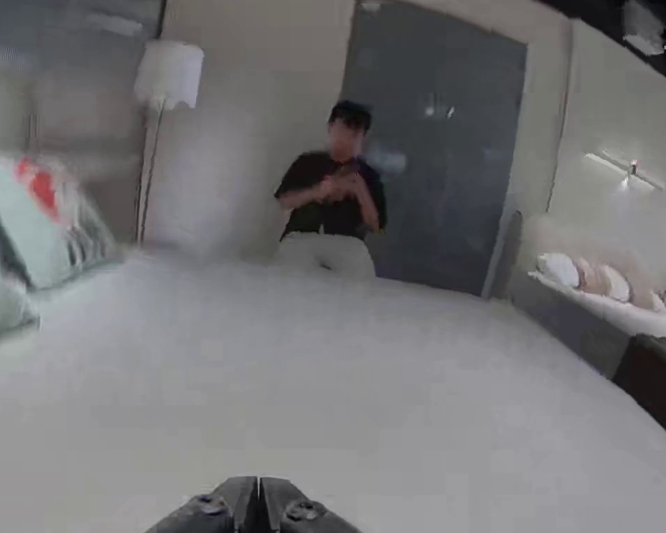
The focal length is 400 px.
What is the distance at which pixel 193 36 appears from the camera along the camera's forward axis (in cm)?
253.8

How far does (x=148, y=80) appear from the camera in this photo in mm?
1874

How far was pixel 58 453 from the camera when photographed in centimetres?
34.0

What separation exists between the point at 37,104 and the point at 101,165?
75.4 centimetres

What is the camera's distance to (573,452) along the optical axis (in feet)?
1.859

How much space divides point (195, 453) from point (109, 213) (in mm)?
2148

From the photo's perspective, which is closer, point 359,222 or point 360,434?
point 360,434

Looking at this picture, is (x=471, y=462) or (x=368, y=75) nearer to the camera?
(x=471, y=462)

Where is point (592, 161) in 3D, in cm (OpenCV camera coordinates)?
(234.4, -98.7, 306.9)

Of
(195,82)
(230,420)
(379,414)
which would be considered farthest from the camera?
(195,82)

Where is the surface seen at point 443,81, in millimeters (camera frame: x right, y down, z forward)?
(881, -1434, 2842)

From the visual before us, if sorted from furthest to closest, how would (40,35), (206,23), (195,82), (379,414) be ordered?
(206,23) > (195,82) > (40,35) > (379,414)

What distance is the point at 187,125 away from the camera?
2667mm

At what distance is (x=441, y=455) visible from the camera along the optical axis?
1.672 ft

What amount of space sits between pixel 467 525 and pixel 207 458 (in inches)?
12.63

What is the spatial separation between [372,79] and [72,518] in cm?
305.8

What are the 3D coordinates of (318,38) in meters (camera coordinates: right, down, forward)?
(-0.052, -1.689, 2.663)

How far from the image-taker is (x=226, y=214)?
9.333 ft

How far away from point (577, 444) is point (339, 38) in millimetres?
2911

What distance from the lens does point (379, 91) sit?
281.8cm

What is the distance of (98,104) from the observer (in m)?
1.815

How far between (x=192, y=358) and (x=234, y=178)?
7.743ft
